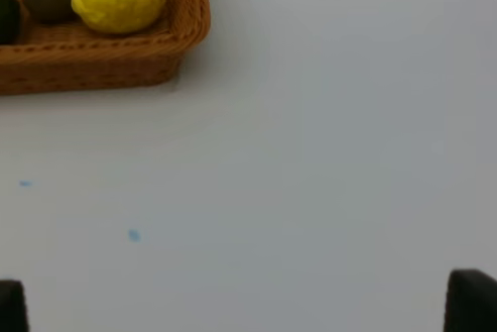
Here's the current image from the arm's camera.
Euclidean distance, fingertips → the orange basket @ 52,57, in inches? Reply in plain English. Straight-line range from the fingertips to the orange basket @ 52,57: 15.7 inches.
